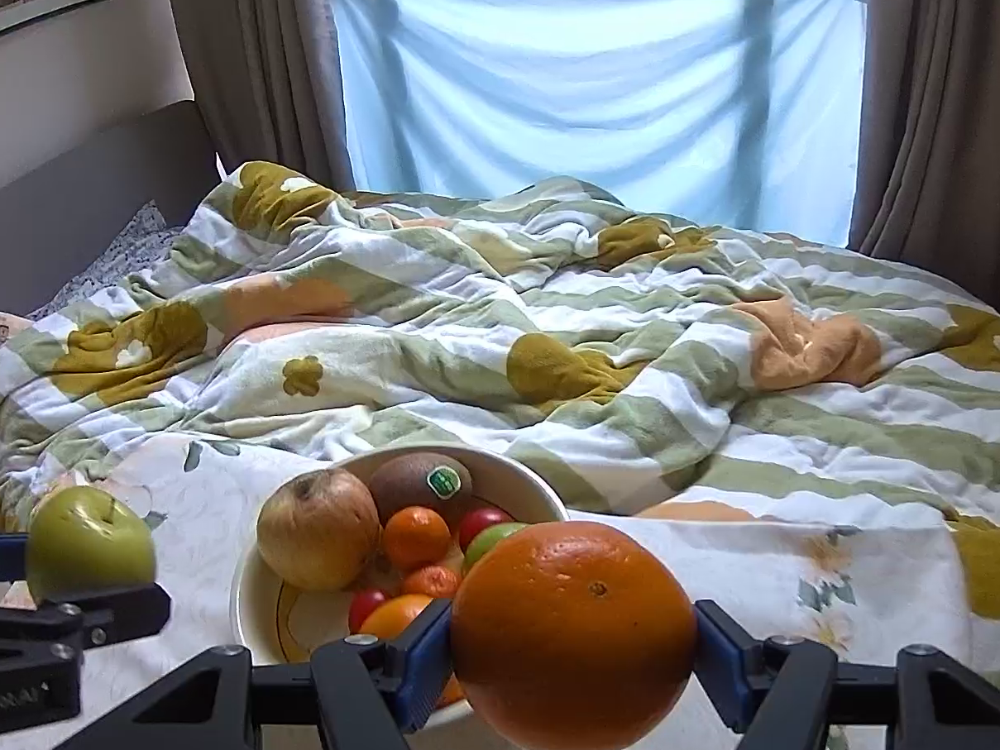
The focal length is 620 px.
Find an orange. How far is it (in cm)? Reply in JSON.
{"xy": [572, 629], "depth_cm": 11.2}
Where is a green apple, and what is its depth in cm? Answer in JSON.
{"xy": [86, 543], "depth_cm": 15.0}
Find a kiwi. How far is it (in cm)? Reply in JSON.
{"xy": [430, 480], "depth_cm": 34.8}
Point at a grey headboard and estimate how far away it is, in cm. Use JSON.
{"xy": [72, 215], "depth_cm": 99.4}
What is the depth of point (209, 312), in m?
0.905
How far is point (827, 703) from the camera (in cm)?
7.5
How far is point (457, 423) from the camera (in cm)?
74.9
